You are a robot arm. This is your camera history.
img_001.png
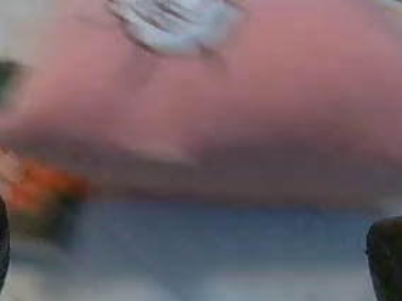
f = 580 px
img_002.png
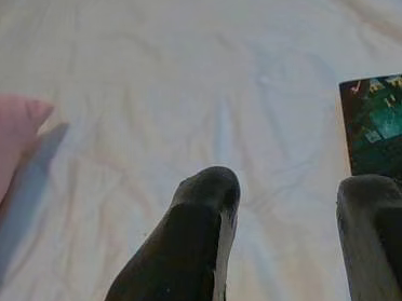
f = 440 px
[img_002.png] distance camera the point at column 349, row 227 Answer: The distance from the camera to the point at column 349, row 227 is 8.6 centimeters.
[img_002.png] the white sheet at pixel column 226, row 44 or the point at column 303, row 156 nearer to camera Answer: Comparing the white sheet at pixel column 226, row 44 and the point at column 303, row 156, the smaller distance from the camera belongs to the point at column 303, row 156.
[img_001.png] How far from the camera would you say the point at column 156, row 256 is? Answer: The camera sees the point at column 156, row 256 at a depth of 35.2 centimeters.
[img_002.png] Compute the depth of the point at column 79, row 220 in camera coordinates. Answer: The point at column 79, row 220 appears at a camera distance of 35.5 centimeters.
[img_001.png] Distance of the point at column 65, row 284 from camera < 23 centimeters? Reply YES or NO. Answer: NO.
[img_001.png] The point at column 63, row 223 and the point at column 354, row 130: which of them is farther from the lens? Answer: Of the point at column 63, row 223 and the point at column 354, row 130, the one sitting further away is the point at column 63, row 223.
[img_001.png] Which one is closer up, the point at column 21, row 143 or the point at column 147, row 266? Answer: In the comparison between the point at column 21, row 143 and the point at column 147, row 266, the closer to the camera is the point at column 21, row 143.
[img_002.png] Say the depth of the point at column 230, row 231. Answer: As far as I can tell, the point at column 230, row 231 is 8.9 centimeters from the camera.
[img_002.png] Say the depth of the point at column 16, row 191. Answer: The point at column 16, row 191 is at a depth of 42.1 centimeters.
